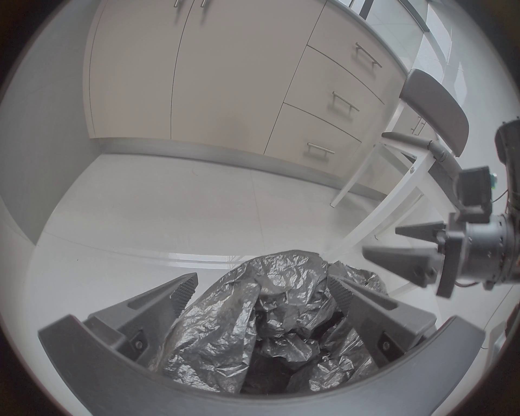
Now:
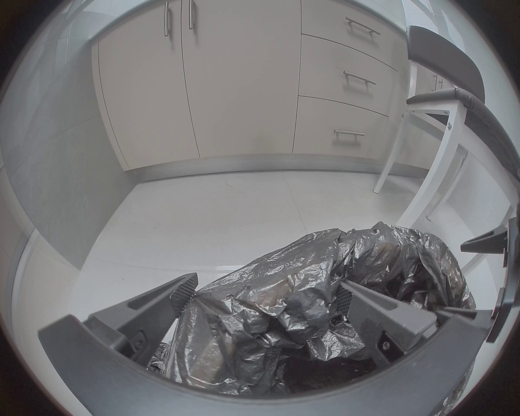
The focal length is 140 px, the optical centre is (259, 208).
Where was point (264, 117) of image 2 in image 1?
[244, 115]
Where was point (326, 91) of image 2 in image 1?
[310, 105]
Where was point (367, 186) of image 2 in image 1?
[325, 199]
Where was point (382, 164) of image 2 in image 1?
[344, 181]
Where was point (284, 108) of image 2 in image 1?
[266, 111]
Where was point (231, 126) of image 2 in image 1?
[209, 116]
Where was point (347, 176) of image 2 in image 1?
[309, 186]
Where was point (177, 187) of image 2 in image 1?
[142, 166]
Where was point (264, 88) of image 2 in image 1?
[252, 87]
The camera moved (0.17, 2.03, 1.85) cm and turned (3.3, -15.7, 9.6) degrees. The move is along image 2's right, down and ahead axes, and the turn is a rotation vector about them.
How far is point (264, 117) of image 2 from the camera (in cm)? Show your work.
Same point in image 1: (244, 115)
Lens distortion: too large to triangulate
Depth ≈ 44.1 cm
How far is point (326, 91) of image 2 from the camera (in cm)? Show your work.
Same point in image 1: (310, 105)
Lens distortion: too large to triangulate
Depth ≈ 37.5 cm
